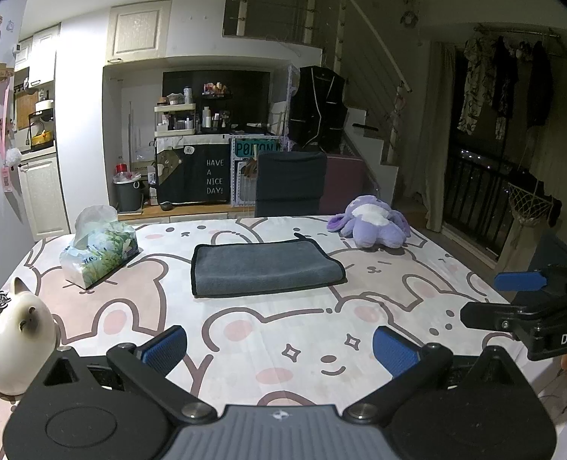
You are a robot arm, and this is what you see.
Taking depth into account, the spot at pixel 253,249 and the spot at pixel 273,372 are 33.1cm apart.
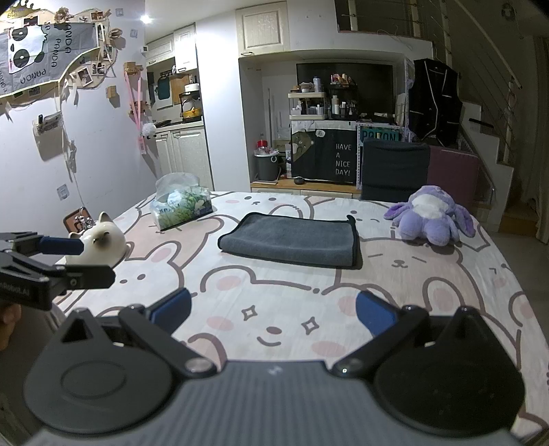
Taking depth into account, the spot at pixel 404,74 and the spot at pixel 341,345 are 216.5cm apart.
